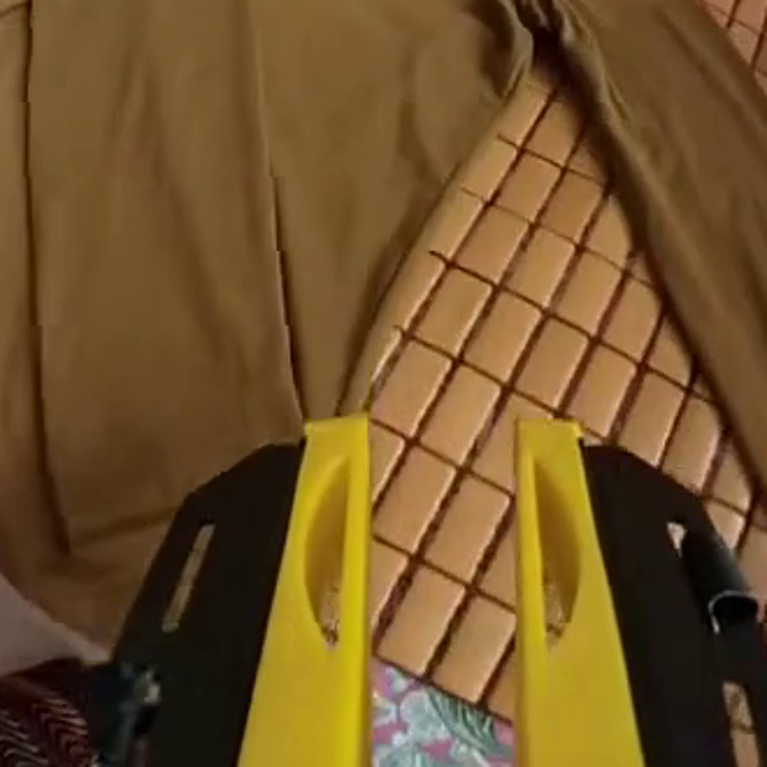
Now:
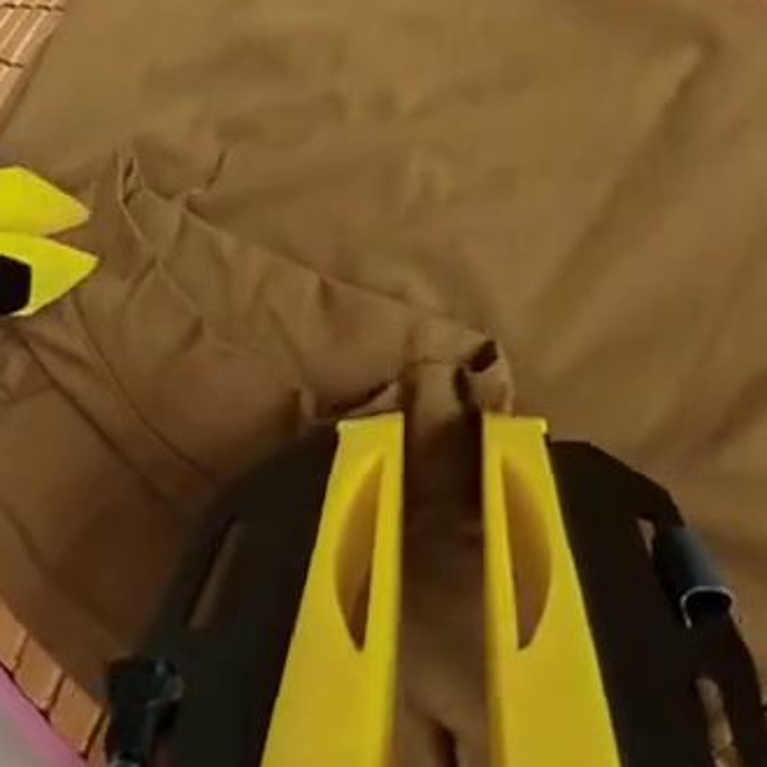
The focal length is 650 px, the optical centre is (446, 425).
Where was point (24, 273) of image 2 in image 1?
moved
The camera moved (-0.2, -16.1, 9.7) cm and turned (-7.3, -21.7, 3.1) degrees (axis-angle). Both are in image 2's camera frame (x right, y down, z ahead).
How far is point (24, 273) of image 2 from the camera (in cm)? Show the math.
Match in image 1: it moved, so can't triangulate
Estimated depth ≈ 17.6 cm
